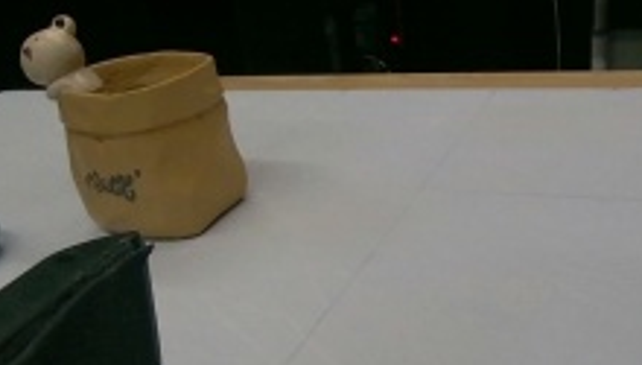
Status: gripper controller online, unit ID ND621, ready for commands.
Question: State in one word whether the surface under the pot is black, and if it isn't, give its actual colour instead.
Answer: White

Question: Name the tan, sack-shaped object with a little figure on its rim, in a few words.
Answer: A decorative pot

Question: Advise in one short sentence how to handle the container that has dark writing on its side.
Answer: Grip it gently around its body and avoid pulling on the small figure at its rim.

Question: How do pixel column 24, row 328 and pixel column 255, row 240 compare, which is closer to the camera?
Answer: pixel column 24, row 328

Question: What is the depth value of the pot at column 156, row 150, in m?
Answer: 0.307

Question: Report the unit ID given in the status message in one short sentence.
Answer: The unit ID is ND621.

